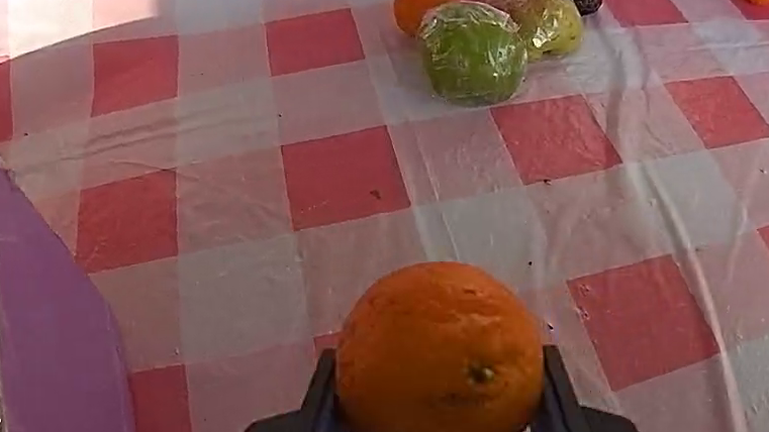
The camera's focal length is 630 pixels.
Prompt: Assuming they are the same real size, which would fill less of this camera's frame, the orange at pixel (437, 363) or the green fruit at pixel (476, 54)?
Response: The green fruit

Prompt: Using a camera frame where z increases straight out from the lens, is the z value of the green fruit at pixel (476, 54) smaller than that of the orange at pixel (437, 363)?
Response: No

